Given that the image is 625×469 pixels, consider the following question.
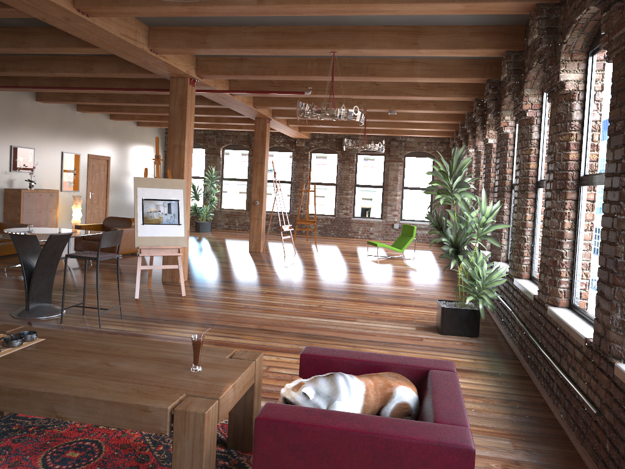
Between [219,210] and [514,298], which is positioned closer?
[514,298]

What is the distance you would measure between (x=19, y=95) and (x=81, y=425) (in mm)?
10037

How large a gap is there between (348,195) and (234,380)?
1437cm

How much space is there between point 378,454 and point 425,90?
7.52m

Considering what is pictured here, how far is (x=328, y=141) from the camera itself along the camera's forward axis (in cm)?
1696

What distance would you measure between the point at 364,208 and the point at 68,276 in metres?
10.3

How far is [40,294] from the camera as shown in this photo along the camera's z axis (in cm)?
593

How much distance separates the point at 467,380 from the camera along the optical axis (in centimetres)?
450

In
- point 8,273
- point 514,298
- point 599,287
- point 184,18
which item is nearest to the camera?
point 599,287

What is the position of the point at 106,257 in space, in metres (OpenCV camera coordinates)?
(-2.14, 0.50, 5.62)

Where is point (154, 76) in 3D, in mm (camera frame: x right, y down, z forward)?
(-2437, -2043, 8319)

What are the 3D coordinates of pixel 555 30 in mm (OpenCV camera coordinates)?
(1962, -1445, 4361)

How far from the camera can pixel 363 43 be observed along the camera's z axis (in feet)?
20.0

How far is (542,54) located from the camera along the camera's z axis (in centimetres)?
445

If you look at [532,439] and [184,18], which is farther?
[184,18]

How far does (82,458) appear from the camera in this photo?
2.89 m

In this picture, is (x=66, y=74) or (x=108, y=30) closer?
(x=108, y=30)

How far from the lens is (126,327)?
5.57 meters

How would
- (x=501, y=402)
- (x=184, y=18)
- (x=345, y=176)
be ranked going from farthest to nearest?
(x=345, y=176), (x=184, y=18), (x=501, y=402)

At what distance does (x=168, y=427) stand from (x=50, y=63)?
772cm

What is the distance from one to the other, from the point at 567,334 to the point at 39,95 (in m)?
11.6

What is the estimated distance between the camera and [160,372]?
9.04 ft

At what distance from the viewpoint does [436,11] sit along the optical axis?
185 inches
